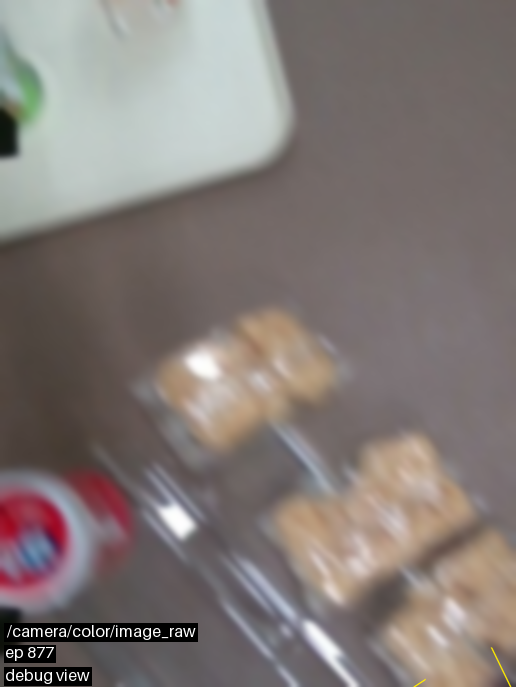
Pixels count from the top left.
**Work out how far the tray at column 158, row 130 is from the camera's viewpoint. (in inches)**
20.5 inches

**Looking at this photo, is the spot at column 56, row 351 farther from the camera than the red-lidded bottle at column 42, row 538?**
Yes

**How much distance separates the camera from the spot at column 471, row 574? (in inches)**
16.8 inches

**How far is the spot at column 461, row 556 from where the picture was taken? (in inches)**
17.0 inches

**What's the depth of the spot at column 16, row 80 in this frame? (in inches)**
19.7 inches

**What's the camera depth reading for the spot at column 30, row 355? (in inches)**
20.0 inches

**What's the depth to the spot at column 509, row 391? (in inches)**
18.6 inches

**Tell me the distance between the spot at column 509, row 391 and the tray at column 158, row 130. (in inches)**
11.0 inches

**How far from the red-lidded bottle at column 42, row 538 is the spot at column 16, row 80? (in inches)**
12.2 inches

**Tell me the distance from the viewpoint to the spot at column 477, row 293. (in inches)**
19.1 inches

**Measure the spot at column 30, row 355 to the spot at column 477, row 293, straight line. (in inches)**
11.4 inches

